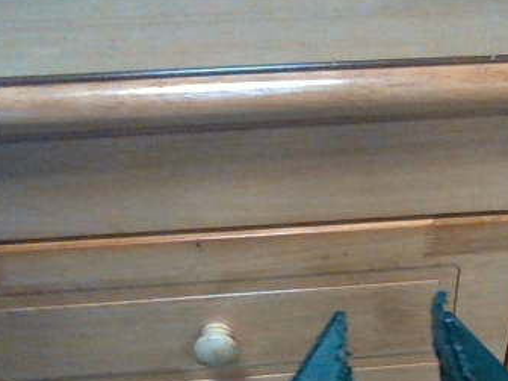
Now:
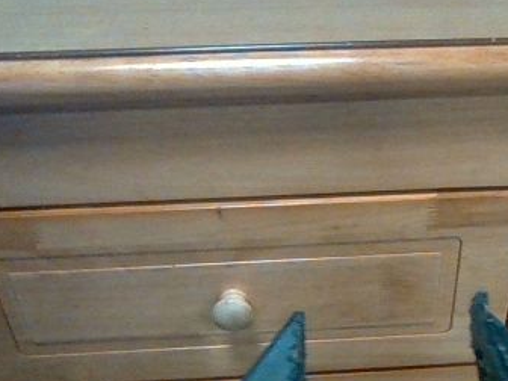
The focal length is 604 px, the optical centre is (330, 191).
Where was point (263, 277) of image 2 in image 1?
[248, 309]
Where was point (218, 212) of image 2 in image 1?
[197, 244]
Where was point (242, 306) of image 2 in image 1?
[225, 341]
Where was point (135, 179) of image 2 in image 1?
[105, 211]
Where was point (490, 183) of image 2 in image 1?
[490, 208]
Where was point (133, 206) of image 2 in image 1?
[105, 239]
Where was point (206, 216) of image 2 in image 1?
[184, 249]
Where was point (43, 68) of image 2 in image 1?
out of view
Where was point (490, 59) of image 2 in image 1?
[490, 79]
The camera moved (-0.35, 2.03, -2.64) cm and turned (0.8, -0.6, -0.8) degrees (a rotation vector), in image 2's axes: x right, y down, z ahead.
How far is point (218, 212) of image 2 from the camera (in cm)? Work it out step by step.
In image 1: (197, 244)
Lens distortion: small
With the camera's turn undone = (197, 244) rotated by (-0.8, 0.6, 0.8) degrees = (203, 251)
Disparity in y = 251 − 212 = 39 px
Pixels from centre = 251 − 191 = 60 px
Depth = (focal length × move down − pixels from centre × move ahead) ÷ disparity = (604 × 2.03 − 60 × (-2.64)) ÷ 39 = (1226.12 − (-158.4)) ÷ 39 = 1384.52 ÷ 39 = 35.5 cm
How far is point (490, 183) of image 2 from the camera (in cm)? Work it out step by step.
In image 1: (490, 208)
Lens distortion: small
With the camera's turn undone = (490, 208) rotated by (-0.8, 0.6, 0.8) degrees = (497, 219)
Disparity in y = 219 − 183 = 36 px
Pixels from centre = 219 − 191 = 28 px
Depth = (focal length × move down − pixels from centre × move ahead) ÷ disparity = (604 × 2.03 − 28 × (-2.64)) ÷ 36 = (1226.12 − (-73.92)) ÷ 36 = 1300.04 ÷ 36 = 36.1 cm
